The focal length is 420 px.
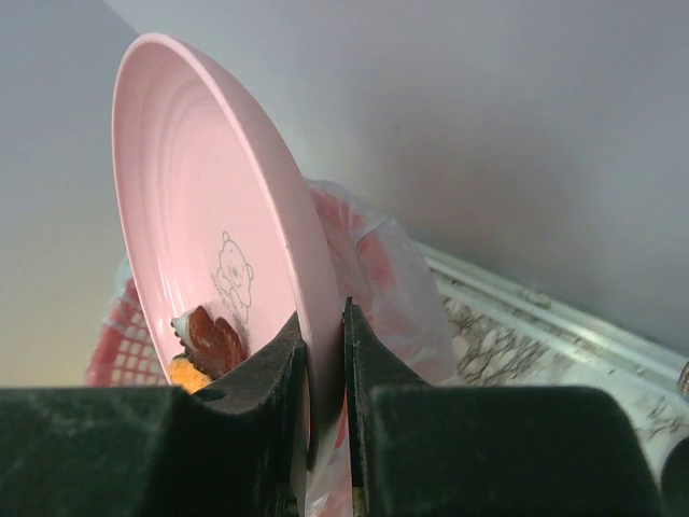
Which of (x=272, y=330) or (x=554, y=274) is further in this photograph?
(x=554, y=274)

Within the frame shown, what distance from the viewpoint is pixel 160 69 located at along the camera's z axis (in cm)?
17.0

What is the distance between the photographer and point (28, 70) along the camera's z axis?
384 millimetres

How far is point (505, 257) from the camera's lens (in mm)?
392

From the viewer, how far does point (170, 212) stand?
0.792ft

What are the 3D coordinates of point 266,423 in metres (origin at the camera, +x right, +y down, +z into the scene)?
(-0.012, 0.024, 0.063)

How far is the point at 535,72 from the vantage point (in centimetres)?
19.2

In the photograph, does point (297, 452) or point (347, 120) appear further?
point (347, 120)

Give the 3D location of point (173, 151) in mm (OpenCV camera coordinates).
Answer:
(-88, -55, 213)

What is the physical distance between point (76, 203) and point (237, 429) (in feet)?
1.653

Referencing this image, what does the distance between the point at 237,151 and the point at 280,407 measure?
123 mm

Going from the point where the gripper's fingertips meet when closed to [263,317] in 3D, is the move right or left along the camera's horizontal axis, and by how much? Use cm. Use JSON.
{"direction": "left", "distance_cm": 3.3}

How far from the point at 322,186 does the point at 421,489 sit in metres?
0.263

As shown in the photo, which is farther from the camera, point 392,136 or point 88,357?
point 88,357

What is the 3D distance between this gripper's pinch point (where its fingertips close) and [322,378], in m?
0.038

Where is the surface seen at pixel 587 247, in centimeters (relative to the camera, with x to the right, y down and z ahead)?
(16.7, -1.0, 29.3)

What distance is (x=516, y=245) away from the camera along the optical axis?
0.355 m

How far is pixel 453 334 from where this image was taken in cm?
43.4

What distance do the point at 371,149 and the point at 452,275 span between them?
0.186 m

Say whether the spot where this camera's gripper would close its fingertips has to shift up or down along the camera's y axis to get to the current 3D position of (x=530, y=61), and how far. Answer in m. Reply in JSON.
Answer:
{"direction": "up", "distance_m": 0.109}

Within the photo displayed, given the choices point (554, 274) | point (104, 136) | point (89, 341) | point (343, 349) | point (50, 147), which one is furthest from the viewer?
point (89, 341)

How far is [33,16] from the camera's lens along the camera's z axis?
37.3 centimetres

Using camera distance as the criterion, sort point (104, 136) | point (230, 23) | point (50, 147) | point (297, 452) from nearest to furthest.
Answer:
point (297, 452), point (230, 23), point (50, 147), point (104, 136)

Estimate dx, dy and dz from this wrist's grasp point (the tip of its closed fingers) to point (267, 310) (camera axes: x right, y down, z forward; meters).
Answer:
(-0.030, 0.003, 0.044)

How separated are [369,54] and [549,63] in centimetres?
10.4

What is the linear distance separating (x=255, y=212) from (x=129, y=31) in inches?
15.01

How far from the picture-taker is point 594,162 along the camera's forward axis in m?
0.218
